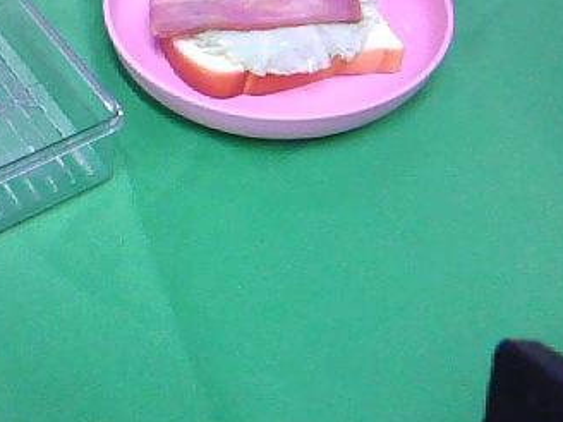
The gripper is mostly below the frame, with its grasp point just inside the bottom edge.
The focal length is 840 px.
Range to the bacon strip at (187, 9)? [inches]
=> 20.0 inches
What's the horizontal offset of the bacon strip at (187, 9) from the tool tip in this view? [inches]
=> right by 0.7 inches
